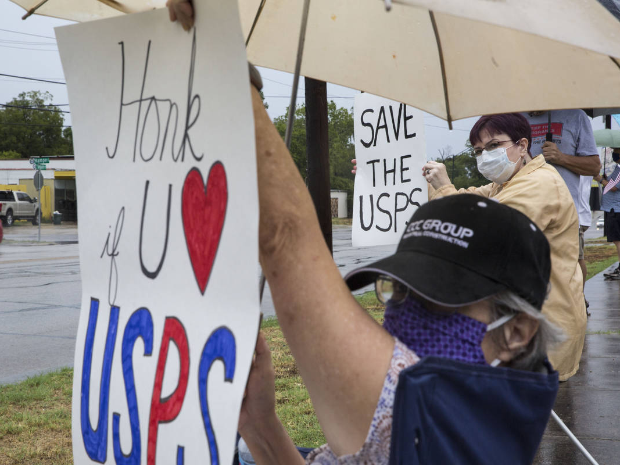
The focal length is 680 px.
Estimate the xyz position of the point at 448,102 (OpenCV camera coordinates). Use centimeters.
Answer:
(45, -42, 222)

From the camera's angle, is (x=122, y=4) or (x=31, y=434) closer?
(x=122, y=4)

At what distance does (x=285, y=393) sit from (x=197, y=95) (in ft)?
12.1

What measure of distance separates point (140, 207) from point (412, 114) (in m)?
3.02

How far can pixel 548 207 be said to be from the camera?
2.78 m

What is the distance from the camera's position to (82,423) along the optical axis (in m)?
1.44

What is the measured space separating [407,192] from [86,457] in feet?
9.75

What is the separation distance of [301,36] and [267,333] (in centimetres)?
540

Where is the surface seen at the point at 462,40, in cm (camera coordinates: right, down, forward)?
(44, -56, 199)

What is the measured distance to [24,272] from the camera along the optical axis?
14336 mm

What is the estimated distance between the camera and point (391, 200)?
4.25 m

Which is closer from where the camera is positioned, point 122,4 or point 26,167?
point 122,4

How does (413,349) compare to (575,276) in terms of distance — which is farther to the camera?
(575,276)

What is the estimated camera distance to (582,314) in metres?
2.82

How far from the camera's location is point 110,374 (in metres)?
1.37

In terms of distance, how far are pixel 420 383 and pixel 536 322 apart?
363 mm

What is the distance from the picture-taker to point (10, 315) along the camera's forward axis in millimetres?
8521

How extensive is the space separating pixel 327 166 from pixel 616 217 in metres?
8.77

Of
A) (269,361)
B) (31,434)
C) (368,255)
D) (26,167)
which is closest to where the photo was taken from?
(269,361)

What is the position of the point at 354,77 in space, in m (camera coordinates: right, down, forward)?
(0.15, -0.52, 2.28)

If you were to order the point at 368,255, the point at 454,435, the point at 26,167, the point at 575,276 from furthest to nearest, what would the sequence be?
the point at 26,167 → the point at 368,255 → the point at 575,276 → the point at 454,435

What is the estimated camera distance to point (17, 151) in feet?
247

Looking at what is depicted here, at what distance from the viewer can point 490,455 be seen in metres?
1.23
